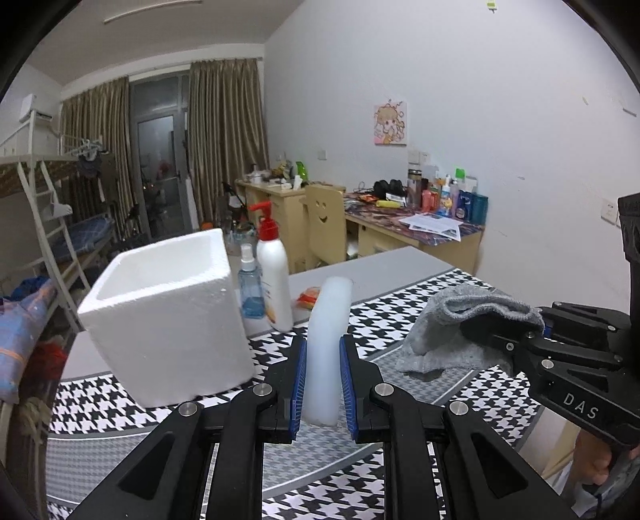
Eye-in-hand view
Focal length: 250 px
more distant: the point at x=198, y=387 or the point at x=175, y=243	point at x=175, y=243
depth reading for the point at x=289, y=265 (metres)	2.01
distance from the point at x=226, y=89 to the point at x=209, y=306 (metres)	3.92
